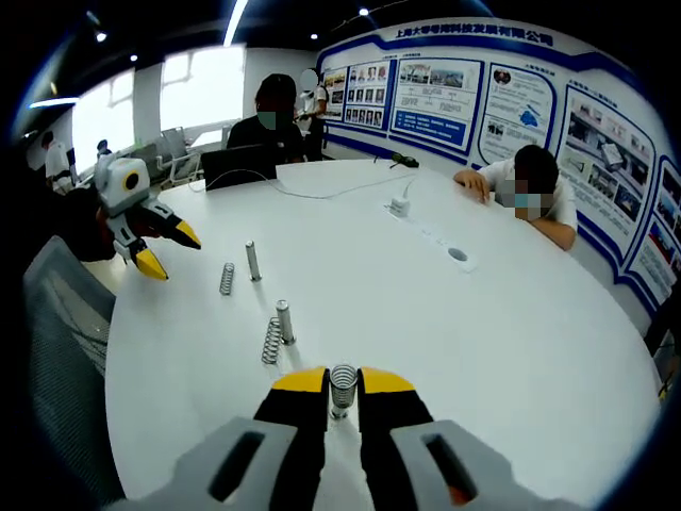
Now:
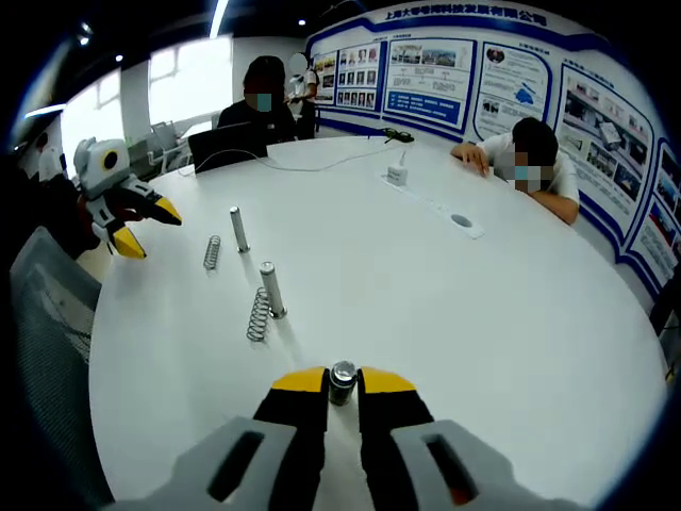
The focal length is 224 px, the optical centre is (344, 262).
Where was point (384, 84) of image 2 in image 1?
[392, 103]
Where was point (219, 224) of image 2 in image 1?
[233, 250]
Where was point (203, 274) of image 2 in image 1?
[219, 298]
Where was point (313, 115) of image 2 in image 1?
[321, 131]
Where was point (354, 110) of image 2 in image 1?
[362, 127]
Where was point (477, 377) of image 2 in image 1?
[457, 401]
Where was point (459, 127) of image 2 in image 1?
[463, 148]
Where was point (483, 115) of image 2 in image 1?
[488, 137]
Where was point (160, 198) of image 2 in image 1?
[179, 222]
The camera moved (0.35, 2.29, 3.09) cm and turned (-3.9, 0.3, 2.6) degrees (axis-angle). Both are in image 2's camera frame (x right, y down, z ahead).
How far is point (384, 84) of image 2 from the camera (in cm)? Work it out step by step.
Match in image 1: (392, 103)
Lens distortion: too large to triangulate
Estimated depth ≈ 210.3 cm
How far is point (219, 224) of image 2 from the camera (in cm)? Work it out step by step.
Match in image 1: (233, 250)
Lens distortion: too large to triangulate
Estimated depth ≈ 30.4 cm
